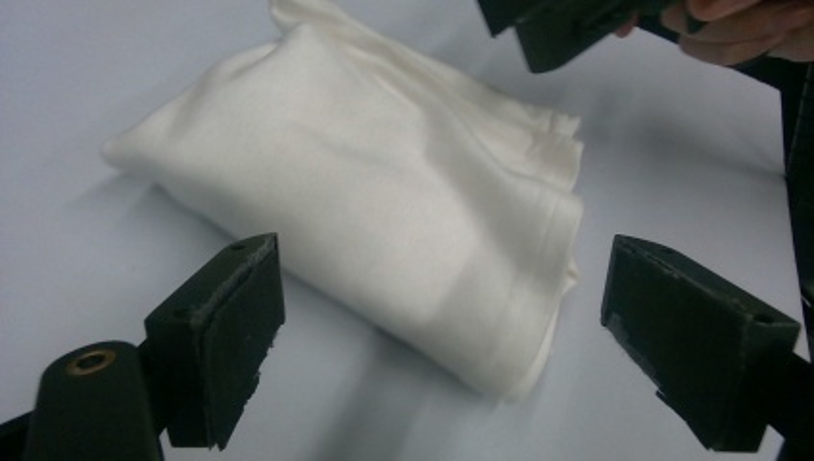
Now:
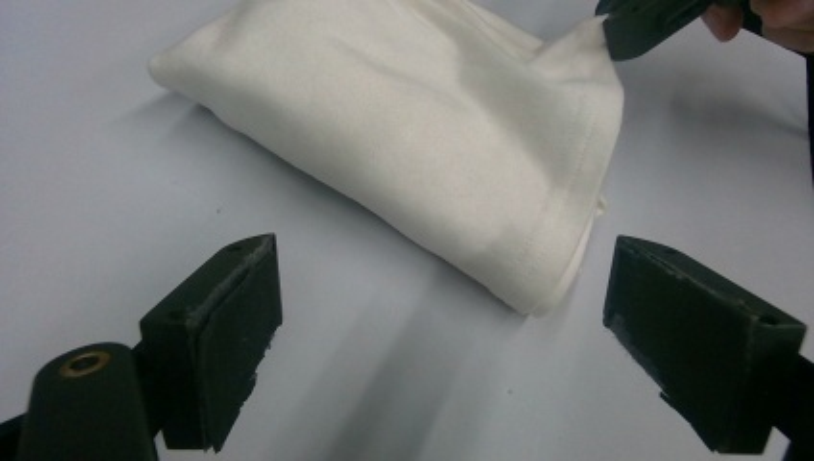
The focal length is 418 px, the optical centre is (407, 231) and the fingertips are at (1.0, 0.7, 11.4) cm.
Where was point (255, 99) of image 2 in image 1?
[210, 188]
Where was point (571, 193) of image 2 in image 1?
[536, 279]
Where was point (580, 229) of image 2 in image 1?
[547, 319]
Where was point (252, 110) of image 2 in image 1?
[208, 198]
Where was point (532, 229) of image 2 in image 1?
[498, 321]
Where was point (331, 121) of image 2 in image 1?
[289, 212]
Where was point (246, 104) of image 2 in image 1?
[202, 192]
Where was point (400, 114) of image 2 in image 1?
[361, 201]
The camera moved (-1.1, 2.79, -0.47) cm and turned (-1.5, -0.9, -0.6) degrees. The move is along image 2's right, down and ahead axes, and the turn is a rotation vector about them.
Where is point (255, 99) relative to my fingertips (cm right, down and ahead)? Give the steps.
Match in image 1: (210, 188)
Lens distortion: small
Corrected for the turn = (210, 188) rotated by (1.5, 0.9, 0.6) degrees = (218, 175)
Shift in y = 175 − 99 = 76 px
Pixels from centre = 175 − 231 = -56 px
Depth = (focal length × move down − pixels from centre × move ahead) ÷ shift = (418 × 2.79 − (-56) × (-0.47)) ÷ 76 = (1166.22 − 26.32) ÷ 76 = 1139.9 ÷ 76 = 15.0 cm
Right of the camera = (x − centre x) × depth ÷ focal length = (255 − 407) × 15.0 ÷ 418 = -5.5 cm
Down from the camera = (y − centre y) × depth ÷ focal length = (99 − 231) × 15.0 ÷ 418 = -4.7 cm
Offset = (right, down, depth) − fingertips = (-5.5, -4.7, 15.0) − (1.0, 0.7, 11.4) = (-6.5, -5.4, 3.6) cm
Would closing now pinch that exact spot? no
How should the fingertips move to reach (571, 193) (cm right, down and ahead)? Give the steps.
Match in image 1: (536, 279)
Lens distortion: small
Corrected for the turn = (536, 279) rotated by (1.5, 0.9, 0.6) degrees = (542, 270)
Shift in y = 270 − 193 = 77 px
Pixels from centre = 270 − 231 = 39 px
Depth = (focal length × move down − pixels from centre × move ahead) ÷ shift = (418 × 2.79 − 39 × (-0.47)) ÷ 77 = (1166.22 − (-18.33)) ÷ 77 = 1184.55 ÷ 77 = 15.4 cm
Right of the camera = (x − centre x) × depth ÷ focal length = (571 − 407) × 15.4 ÷ 418 = 6.0 cm
Down from the camera = (y − centre y) × depth ÷ focal length = (193 − 231) × 15.4 ÷ 418 = -1.4 cm
Offset = (right, down, depth) − fingertips = (6.0, -1.4, 15.4) − (1.0, 0.7, 11.4) = (5.0, -2.1, 4.0) cm
Would closing now pinch that exact spot? no
